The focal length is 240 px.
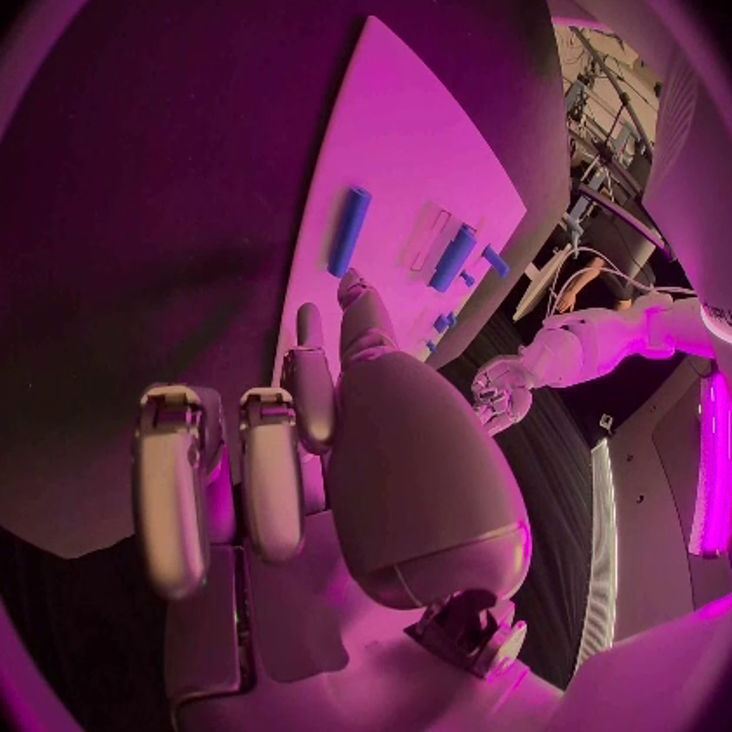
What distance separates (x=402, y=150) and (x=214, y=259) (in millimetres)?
127

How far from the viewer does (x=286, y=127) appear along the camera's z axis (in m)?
0.085

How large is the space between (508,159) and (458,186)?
0.320 ft

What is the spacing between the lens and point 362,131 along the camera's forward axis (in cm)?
10.4

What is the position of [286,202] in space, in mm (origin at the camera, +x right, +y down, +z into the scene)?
(-44, -73, 113)

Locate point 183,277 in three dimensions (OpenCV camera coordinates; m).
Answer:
(-0.098, -0.039, 0.100)

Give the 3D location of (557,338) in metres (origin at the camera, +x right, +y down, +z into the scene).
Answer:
(0.351, -0.042, 0.344)

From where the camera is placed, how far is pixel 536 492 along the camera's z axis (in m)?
1.298

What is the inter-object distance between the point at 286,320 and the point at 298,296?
20 mm

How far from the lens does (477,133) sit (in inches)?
5.85

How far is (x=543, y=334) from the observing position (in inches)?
14.58

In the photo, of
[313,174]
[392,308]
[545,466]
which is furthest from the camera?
[545,466]

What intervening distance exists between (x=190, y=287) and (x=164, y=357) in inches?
1.83

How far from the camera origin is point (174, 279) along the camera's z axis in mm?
97

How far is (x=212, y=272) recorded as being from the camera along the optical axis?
0.111 metres

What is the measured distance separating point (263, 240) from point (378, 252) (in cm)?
9.5

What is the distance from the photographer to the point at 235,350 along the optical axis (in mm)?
161

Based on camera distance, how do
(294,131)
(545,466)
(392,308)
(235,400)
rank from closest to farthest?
(294,131), (235,400), (392,308), (545,466)

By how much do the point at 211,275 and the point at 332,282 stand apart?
9.0cm

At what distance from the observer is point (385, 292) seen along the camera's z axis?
0.765 feet

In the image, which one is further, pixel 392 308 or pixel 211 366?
pixel 392 308

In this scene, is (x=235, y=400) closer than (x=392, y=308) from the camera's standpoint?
Yes

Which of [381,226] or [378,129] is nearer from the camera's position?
[378,129]
